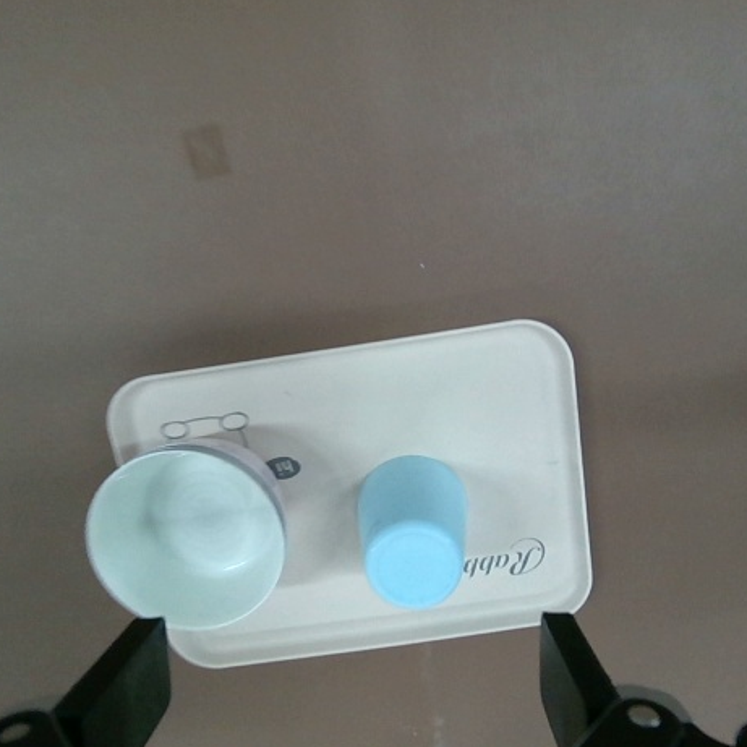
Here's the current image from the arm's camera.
Query: Quick check: the light blue cup at (412, 514) wider than 11 cm?
[1] Yes [2] No
Result: [2] No
Query: How far is the light blue cup at (412, 514) from me, looking through this camera?
[1] 121.1 cm [2] 223.7 cm [3] 35.5 cm [4] 65.5 cm
Result: [3] 35.5 cm
